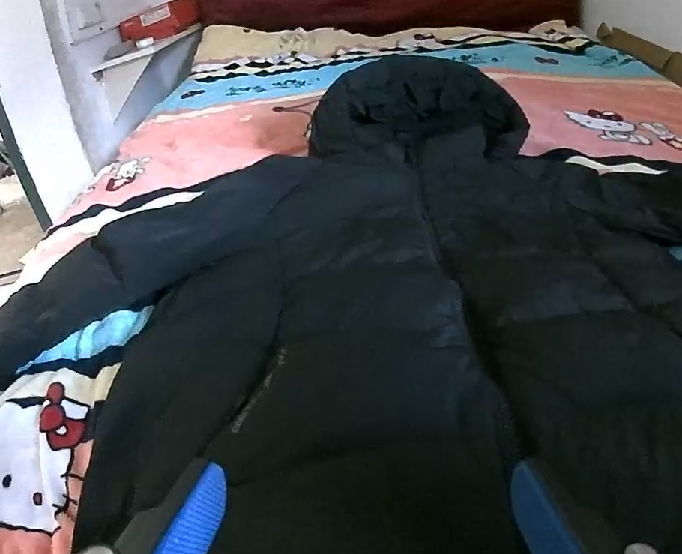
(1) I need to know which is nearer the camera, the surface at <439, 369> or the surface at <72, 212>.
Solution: That's the surface at <439, 369>.
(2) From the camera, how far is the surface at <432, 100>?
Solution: Close to 26.9 inches.
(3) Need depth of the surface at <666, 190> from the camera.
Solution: About 17.0 inches.
